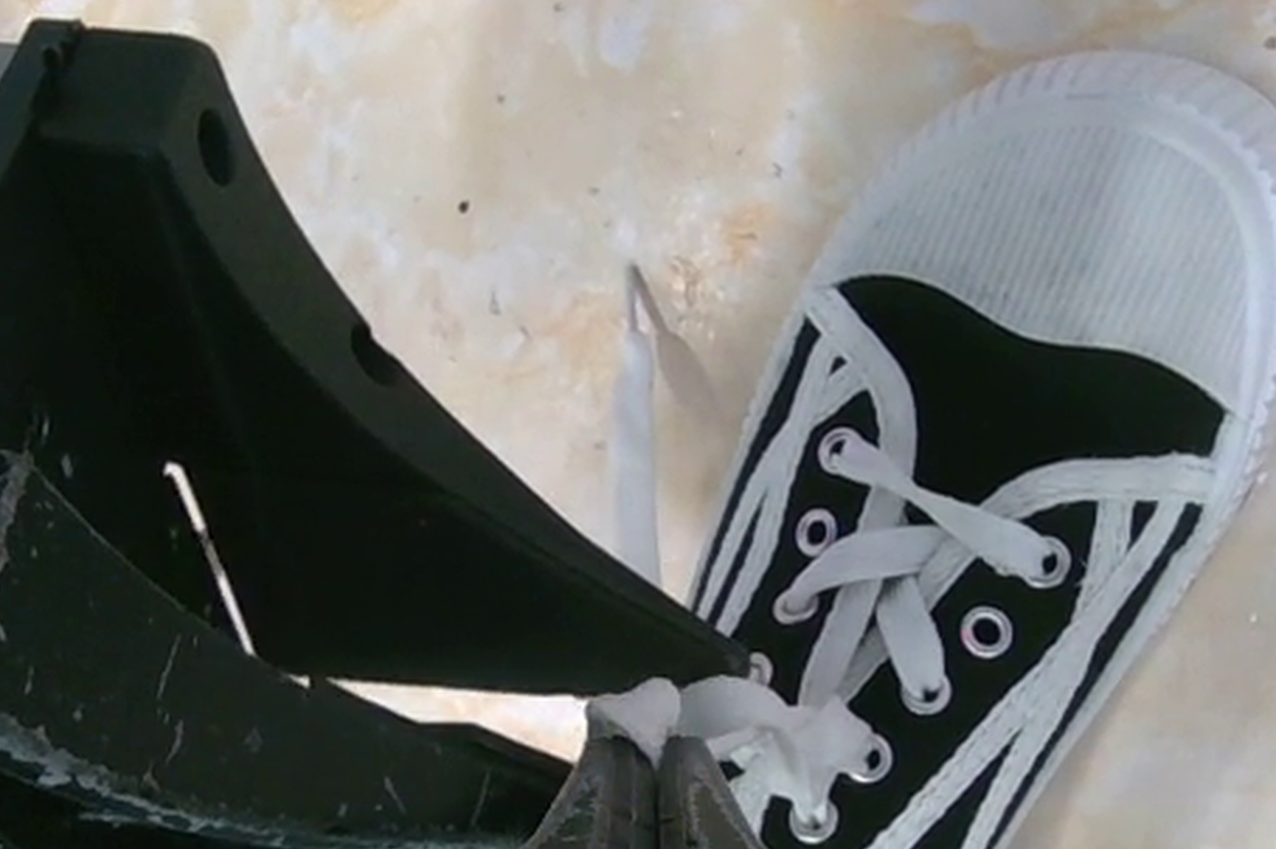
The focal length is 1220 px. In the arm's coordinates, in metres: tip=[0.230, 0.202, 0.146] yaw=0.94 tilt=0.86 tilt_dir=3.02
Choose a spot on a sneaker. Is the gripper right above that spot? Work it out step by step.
Sneaker: pixel (1021, 403)
Where the gripper would land: (868, 657)
Offset right in the picture ≈ 0.021 m
Offset up in the picture ≈ 0.044 m
Picture right, in the arm's axes = (cos(yaw), sin(yaw)) = (cos(0.94), sin(0.94)) = (0.590, 0.808)
Picture up, in the arm's axes = (-sin(yaw), cos(yaw)) = (-0.808, 0.590)
Move = offset right × picture right + offset up × picture up = 0.021 × (0.590, 0.808) + 0.044 × (-0.808, 0.590) = (-0.023, 0.043) m
Target = tip + move = (0.230, 0.202) + (-0.023, 0.043) = (0.207, 0.245) m
Distance to move = √((-0.023)² + 0.043²) = 0.049 m
Lined up (within 0.02 m)? 0.049 ≥ 0.02, so no
